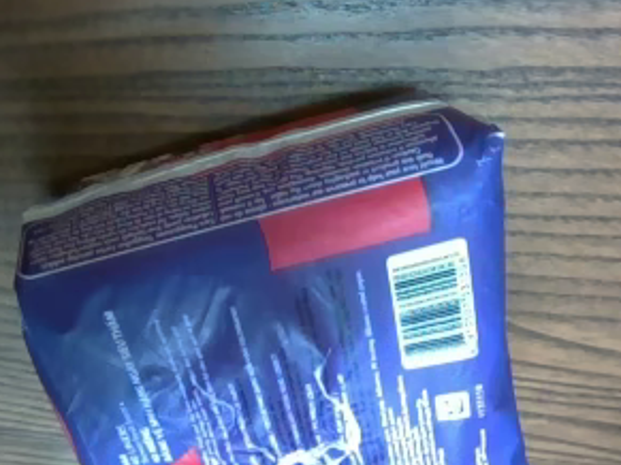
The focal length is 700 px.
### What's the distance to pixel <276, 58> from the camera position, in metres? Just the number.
0.198

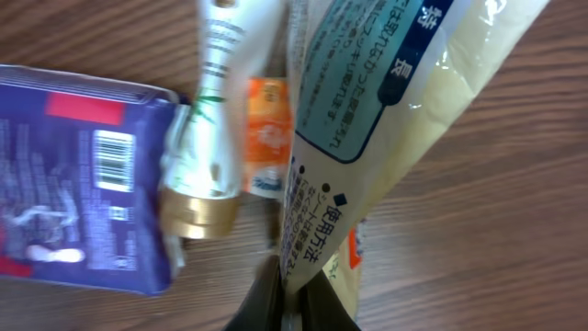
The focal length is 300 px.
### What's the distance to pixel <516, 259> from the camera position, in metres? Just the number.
0.231

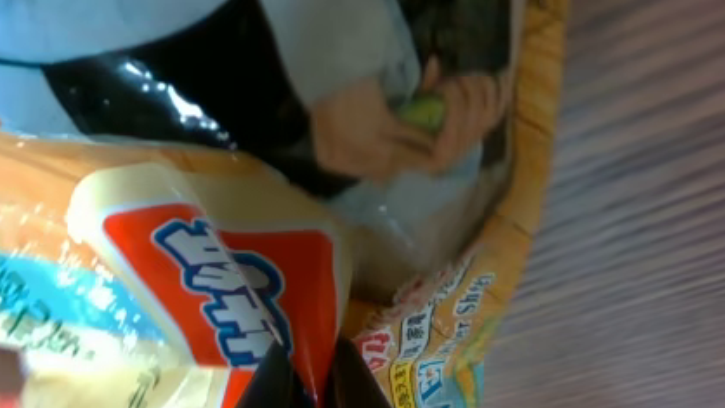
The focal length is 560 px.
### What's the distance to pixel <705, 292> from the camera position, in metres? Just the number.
0.147

